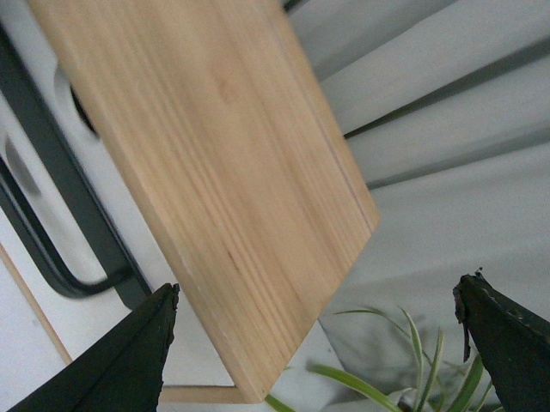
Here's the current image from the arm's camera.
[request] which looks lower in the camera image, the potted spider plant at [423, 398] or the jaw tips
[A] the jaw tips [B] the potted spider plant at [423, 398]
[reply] [B] the potted spider plant at [423, 398]
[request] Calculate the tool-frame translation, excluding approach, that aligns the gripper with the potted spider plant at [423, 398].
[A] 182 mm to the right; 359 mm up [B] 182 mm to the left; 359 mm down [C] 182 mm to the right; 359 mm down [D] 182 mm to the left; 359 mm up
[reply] [C] 182 mm to the right; 359 mm down
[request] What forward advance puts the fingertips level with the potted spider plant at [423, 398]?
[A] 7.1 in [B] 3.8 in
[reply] [A] 7.1 in
